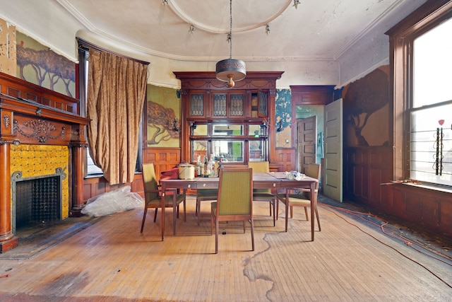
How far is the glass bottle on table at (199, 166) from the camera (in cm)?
286.7
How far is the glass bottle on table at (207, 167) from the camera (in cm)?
275.1
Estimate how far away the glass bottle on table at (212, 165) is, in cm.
277.7
